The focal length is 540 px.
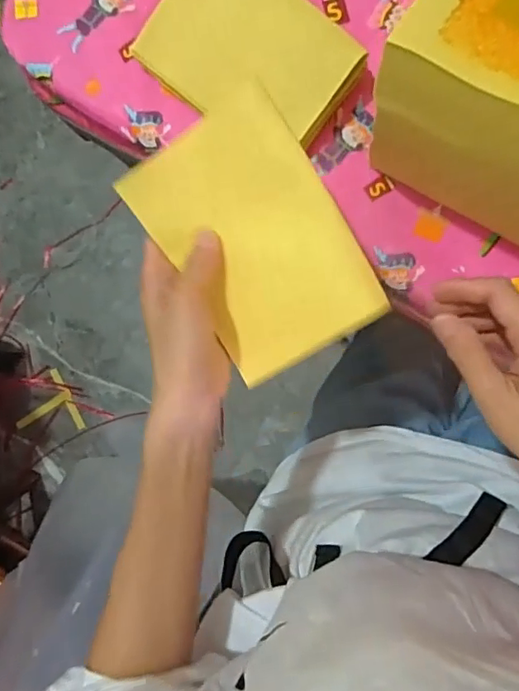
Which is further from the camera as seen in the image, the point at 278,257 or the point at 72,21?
the point at 72,21

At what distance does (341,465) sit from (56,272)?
3.040 feet

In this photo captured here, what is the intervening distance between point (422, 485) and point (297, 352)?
0.993 ft

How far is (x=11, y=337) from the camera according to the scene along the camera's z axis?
4.091 feet

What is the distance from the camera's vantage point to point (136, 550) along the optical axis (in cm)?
34.7

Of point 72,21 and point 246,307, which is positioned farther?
point 72,21

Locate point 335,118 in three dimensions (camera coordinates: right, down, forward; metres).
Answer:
(0.064, -0.191, 0.455)

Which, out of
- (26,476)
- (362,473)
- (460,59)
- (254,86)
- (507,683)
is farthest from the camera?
(26,476)

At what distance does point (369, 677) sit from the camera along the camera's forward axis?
0.790ft

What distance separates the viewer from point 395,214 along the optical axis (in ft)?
1.463

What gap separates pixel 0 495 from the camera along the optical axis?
1.244 m

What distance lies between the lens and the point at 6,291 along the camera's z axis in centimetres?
126.3

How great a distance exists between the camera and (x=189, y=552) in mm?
364

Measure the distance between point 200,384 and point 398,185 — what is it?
242 mm

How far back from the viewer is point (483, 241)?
1.427 ft

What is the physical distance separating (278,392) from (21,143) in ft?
2.743

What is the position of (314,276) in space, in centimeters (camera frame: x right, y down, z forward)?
(3.6, -4.5, 34.8)

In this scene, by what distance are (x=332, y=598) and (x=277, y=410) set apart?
0.897 metres

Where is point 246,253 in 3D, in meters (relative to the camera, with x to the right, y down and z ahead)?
(-0.008, -0.061, 0.357)

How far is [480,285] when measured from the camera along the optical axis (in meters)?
0.326

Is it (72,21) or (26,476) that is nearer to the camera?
(72,21)

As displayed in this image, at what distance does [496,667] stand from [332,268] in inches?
9.12

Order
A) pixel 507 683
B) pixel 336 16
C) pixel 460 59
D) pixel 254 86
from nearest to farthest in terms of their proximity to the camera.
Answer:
pixel 507 683 < pixel 460 59 < pixel 254 86 < pixel 336 16
